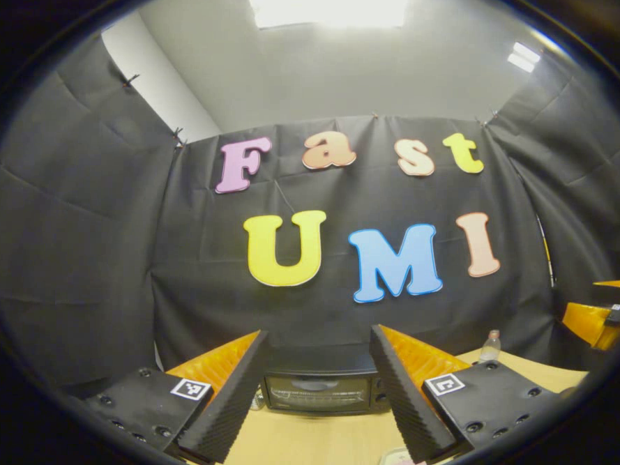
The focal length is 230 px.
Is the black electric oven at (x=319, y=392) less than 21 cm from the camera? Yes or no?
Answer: No
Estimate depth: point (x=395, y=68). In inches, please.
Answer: 65.8 in.
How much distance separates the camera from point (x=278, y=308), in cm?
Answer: It's 81.7 cm away.
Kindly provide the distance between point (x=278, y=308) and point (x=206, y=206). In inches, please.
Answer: I get 27.0 in.
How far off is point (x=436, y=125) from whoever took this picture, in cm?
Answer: The camera is 106.5 cm from point (x=436, y=125).
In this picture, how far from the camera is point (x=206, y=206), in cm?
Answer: I'd say 106.2 cm.
